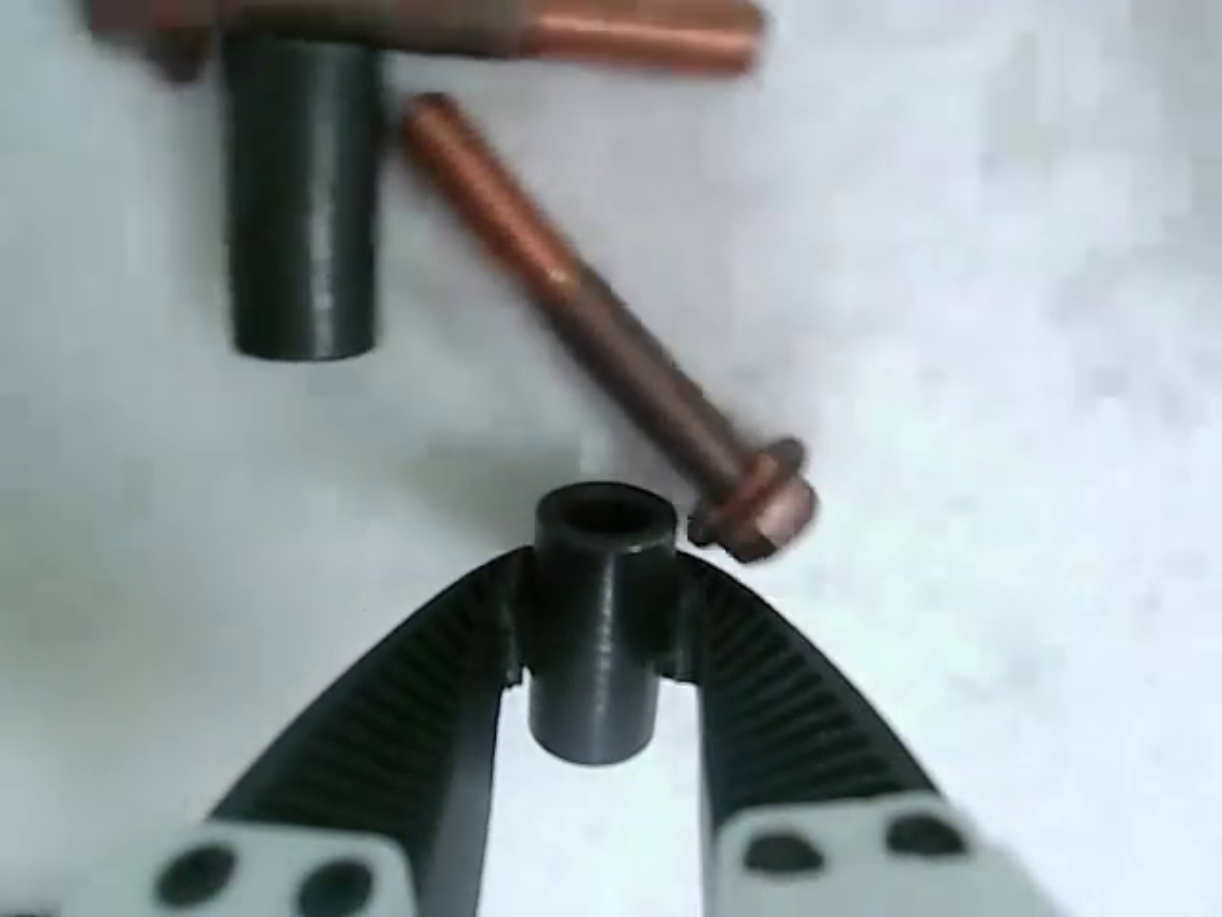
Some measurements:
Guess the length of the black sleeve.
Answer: Roughly 0.040 m at its longest.
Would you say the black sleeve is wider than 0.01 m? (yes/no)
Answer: Yes
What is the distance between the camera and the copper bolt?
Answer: Its depth is about 0.112 m.
